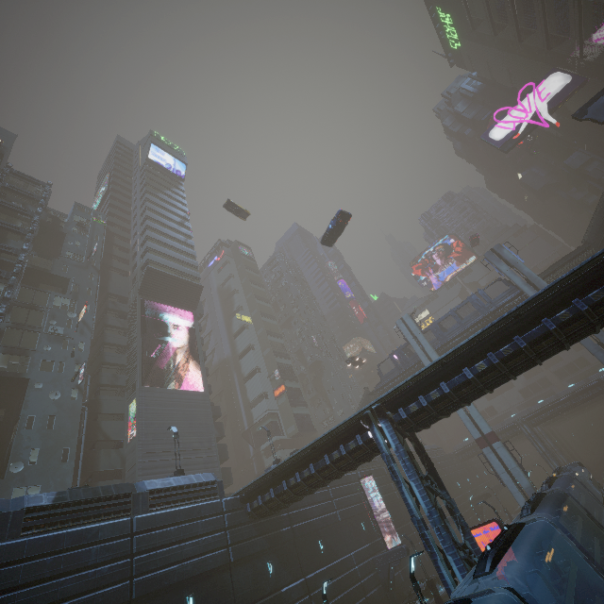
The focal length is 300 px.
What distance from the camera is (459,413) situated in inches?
1380

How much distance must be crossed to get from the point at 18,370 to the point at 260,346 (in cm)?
4517

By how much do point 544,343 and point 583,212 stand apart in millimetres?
94482

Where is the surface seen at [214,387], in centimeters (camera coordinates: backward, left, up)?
(-7400, 2139, -2093)

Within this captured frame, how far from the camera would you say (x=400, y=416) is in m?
16.4

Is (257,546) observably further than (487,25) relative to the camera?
No

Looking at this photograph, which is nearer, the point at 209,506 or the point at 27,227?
the point at 209,506

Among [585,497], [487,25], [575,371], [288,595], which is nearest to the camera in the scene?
[288,595]

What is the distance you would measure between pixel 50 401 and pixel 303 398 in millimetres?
44619

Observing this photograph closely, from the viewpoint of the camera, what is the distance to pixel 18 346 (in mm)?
30188

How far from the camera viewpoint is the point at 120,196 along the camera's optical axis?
61469 mm

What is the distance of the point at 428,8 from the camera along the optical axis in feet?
215

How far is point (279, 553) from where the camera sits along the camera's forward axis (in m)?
22.0

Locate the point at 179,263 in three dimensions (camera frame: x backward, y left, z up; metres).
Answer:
(-50.59, 20.47, 6.40)

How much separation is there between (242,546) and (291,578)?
4643mm

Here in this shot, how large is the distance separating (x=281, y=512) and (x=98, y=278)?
1631 inches

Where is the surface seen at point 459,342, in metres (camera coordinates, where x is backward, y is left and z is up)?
(-38.72, -20.15, -5.14)

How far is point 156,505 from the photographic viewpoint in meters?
19.0

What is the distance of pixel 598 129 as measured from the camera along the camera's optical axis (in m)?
57.1

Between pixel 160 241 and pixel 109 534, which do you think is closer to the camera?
pixel 109 534

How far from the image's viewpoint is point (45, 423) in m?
27.8

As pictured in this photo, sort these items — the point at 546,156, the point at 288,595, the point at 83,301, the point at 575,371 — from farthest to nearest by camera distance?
the point at 575,371 > the point at 546,156 > the point at 83,301 > the point at 288,595

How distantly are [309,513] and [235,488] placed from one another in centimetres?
4023
